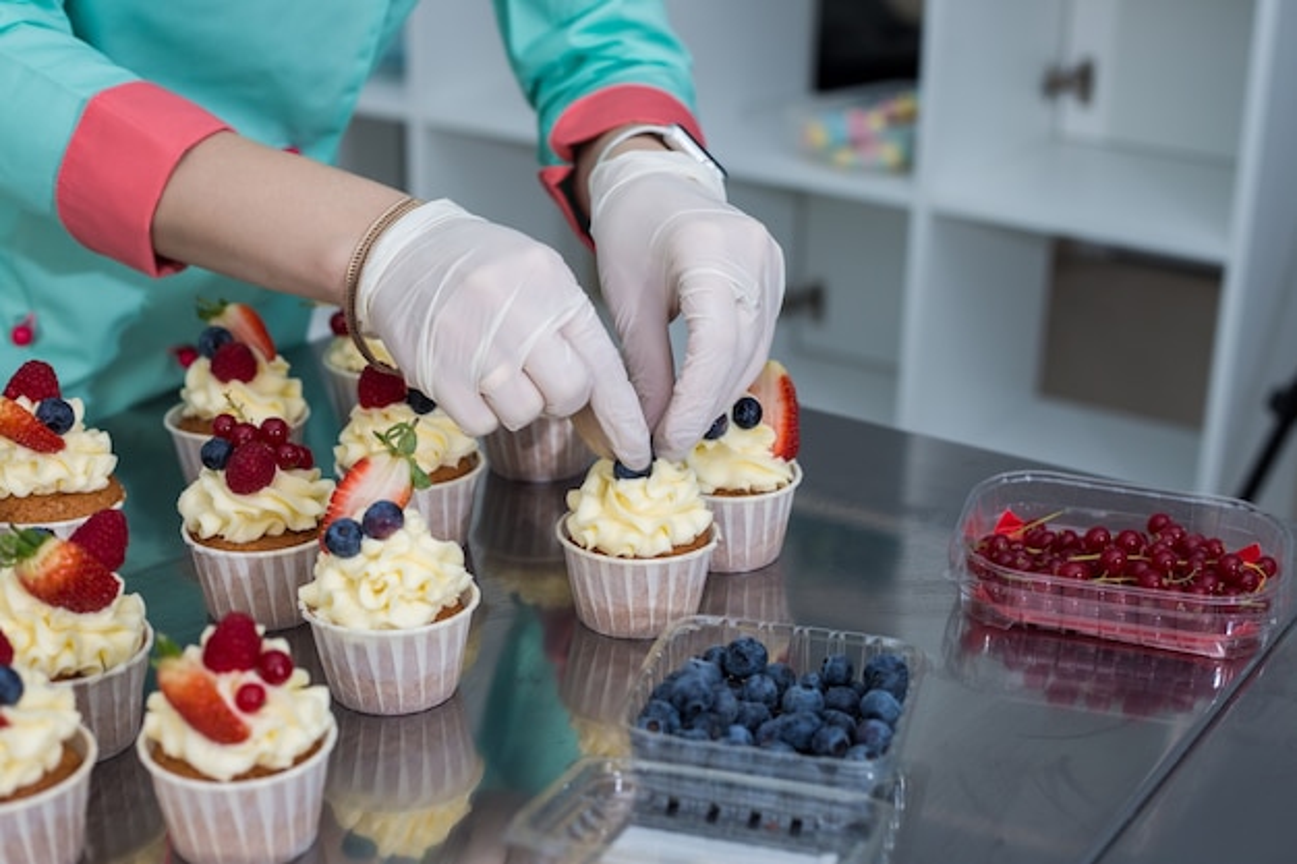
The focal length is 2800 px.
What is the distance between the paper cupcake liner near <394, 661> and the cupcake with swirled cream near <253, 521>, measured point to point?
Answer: 0.13 m.
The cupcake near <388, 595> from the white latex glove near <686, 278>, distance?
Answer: 0.23 m.
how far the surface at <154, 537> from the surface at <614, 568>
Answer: 0.25 m.
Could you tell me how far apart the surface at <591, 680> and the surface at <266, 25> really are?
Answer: 0.42 m.
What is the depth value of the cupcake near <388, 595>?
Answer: 1.22 m.
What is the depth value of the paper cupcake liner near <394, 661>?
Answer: 1.22 m.
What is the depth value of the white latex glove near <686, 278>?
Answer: 1.35 m.
